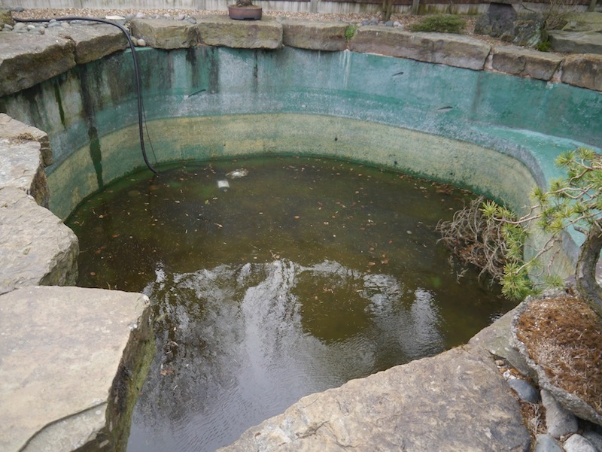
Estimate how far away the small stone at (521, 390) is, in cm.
210.0
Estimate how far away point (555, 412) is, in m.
1.926
